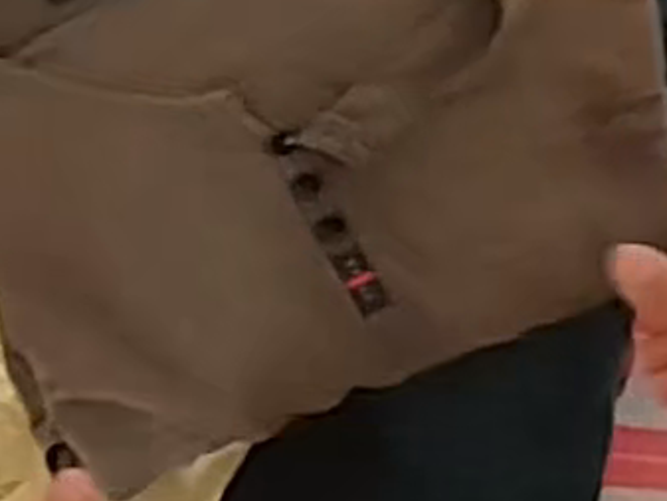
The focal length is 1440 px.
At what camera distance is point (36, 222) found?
1.606 ft

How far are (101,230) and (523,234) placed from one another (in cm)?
14.7

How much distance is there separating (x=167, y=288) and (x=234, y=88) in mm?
72

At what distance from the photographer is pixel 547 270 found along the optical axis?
0.514 meters

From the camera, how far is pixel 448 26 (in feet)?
1.603

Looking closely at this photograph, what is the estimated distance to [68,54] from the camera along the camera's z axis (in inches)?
19.22

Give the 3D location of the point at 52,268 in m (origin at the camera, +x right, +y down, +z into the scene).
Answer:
(-0.096, 0.006, 0.492)

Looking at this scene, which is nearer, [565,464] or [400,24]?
[400,24]

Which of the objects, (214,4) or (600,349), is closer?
(214,4)

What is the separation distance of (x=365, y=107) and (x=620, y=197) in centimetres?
10.2

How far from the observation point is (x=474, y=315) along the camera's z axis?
516 millimetres

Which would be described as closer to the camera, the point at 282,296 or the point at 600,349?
the point at 282,296

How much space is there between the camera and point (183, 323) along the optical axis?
1.625ft

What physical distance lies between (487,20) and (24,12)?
0.159 meters

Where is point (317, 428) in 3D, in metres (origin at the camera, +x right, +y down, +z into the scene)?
(-0.006, 0.068, 0.553)

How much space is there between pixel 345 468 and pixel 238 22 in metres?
0.180

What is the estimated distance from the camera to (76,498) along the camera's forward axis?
1.589 feet

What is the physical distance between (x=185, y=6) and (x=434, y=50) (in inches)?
3.37

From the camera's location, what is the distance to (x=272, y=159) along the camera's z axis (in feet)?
1.609

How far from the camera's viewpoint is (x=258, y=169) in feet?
1.606

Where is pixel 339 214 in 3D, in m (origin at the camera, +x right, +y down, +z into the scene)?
(0.002, -0.012, 0.500)
